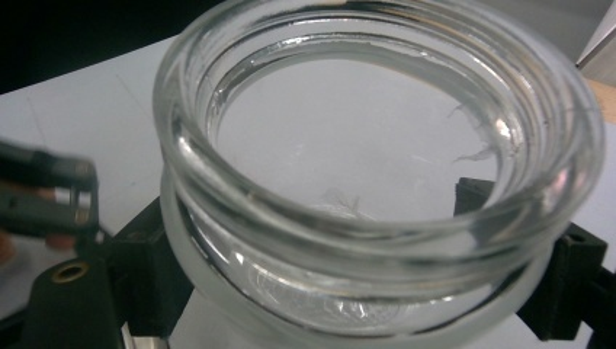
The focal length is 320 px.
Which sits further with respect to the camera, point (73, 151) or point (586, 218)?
point (73, 151)

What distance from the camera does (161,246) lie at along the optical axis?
0.225 ft

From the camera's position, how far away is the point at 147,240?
0.214ft

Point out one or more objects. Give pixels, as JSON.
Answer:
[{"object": "jar", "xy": [378, 181]}]

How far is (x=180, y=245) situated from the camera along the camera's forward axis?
0.237 ft

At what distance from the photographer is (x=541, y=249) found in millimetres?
71

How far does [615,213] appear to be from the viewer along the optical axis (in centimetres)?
21.2

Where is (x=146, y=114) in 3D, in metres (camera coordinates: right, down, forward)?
(-0.166, -0.062, 0.324)

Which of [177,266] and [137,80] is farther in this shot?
[137,80]

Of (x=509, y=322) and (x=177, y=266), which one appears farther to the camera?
(x=509, y=322)

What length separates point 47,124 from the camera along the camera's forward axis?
32.2 cm

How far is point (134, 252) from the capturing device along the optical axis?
0.213ft

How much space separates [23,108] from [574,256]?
0.467 meters

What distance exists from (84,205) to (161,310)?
0.324ft

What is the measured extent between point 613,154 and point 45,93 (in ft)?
1.837

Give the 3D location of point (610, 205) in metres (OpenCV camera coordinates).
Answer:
(0.209, 0.022, 0.216)

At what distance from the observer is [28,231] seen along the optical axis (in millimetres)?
132

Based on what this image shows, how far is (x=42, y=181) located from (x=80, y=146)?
0.625ft
